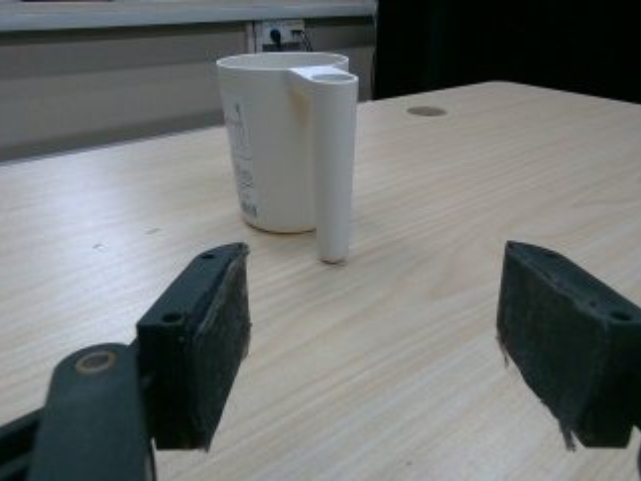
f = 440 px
Query: How far off is the spot at (89, 175) from whoever took this picture? (in meters) Leave out the unit.
Result: 0.366
Query: Can you tell how far the white measuring cup near (283, 141) is from the camera? (in meters) Leave out the unit.
Result: 0.234
Query: What's the camera's distance to the spot at (537, 103)? (in meters) Leave out the unit.
Result: 0.555
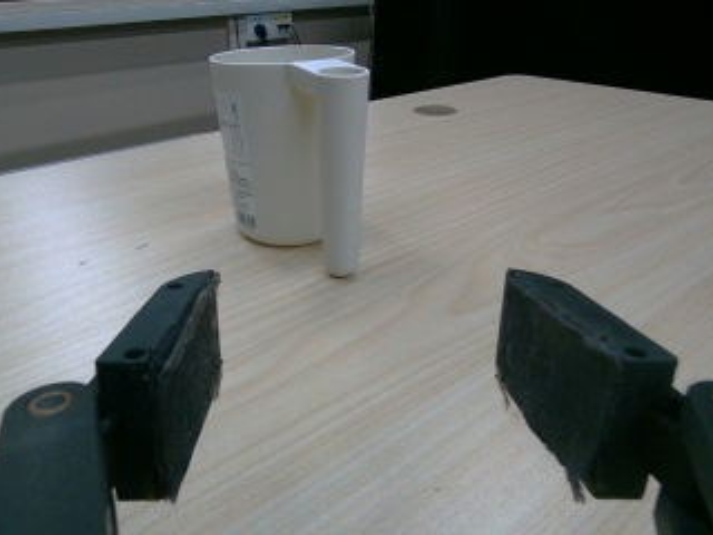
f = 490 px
Query: How far off is the spot at (255, 426) from whoever took this picture? (in meters) Leave out the unit.
Result: 0.161
Query: Can you tell how far the spot at (640, 308) is from the camera? (in meters) Leave out the unit.
Result: 0.223
Query: What's the camera's distance to the mug near (284, 146)? (in meters) Leave out the unit.
Result: 0.234
